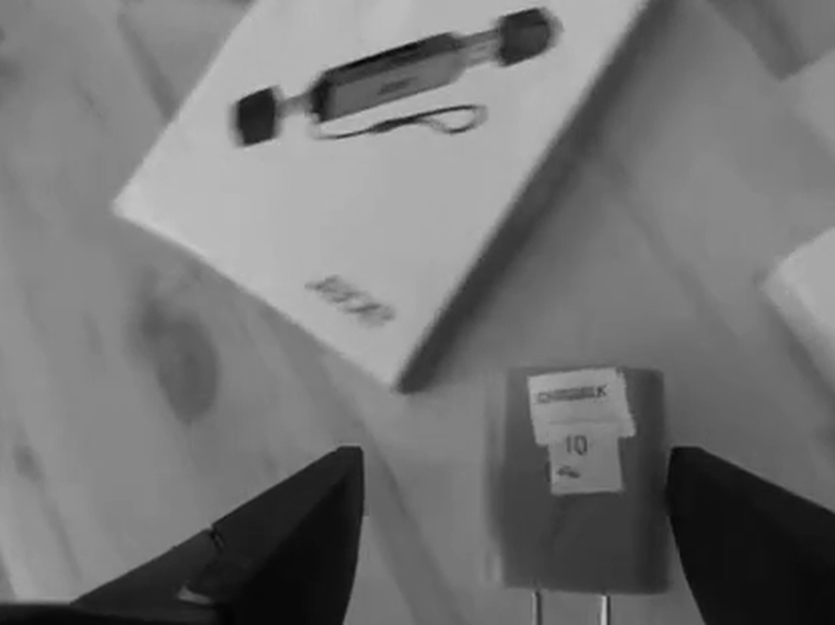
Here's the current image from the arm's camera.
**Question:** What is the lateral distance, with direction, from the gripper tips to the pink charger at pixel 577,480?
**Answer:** 0.8 centimeters to the right

